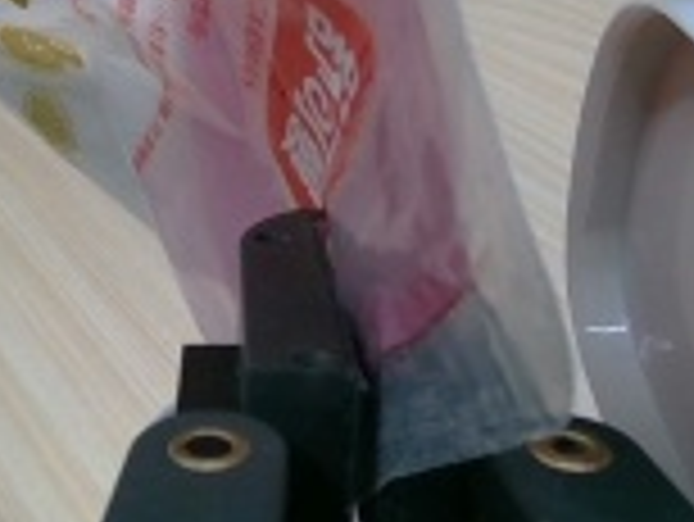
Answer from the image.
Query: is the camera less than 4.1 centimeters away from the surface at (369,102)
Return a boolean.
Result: false
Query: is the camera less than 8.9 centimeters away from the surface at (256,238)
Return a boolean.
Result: false
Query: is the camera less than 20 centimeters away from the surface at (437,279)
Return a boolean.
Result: true
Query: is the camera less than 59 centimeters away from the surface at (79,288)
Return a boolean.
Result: true
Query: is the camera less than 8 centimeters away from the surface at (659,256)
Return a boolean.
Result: false
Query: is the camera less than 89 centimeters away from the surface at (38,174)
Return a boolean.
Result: true
